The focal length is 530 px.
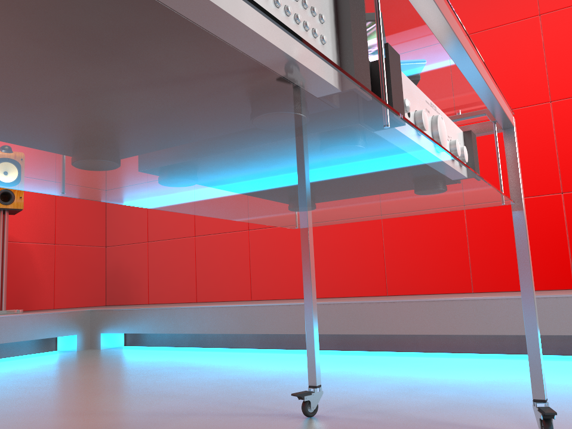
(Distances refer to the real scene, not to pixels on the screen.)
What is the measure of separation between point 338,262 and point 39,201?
2360mm

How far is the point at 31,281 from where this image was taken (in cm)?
392

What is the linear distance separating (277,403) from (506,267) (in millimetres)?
1853

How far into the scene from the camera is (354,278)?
3343 mm

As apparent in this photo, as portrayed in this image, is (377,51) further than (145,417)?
No

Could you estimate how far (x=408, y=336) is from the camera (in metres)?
2.53

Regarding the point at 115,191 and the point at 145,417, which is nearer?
the point at 115,191

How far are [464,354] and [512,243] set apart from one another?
83 centimetres

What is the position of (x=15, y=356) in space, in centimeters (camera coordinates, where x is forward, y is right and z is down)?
(314, -161, 85)

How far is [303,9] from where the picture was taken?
0.42 metres

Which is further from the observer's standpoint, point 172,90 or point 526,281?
point 526,281

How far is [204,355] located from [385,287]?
3.85 ft

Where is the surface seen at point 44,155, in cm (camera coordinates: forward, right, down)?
(56, -26, -6)

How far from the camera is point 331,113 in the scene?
0.47 metres

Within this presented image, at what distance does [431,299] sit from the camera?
229cm

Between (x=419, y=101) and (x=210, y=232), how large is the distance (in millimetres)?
3387

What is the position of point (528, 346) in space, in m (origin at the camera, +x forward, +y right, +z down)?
(1.11, 0.50, 0.28)

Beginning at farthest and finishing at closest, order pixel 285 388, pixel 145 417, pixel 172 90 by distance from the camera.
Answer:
pixel 285 388 > pixel 145 417 > pixel 172 90

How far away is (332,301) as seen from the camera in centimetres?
273

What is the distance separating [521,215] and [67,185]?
0.91 m

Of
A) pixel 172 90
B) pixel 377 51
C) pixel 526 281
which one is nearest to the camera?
pixel 172 90

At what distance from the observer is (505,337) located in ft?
7.58

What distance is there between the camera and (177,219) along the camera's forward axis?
13.6 ft
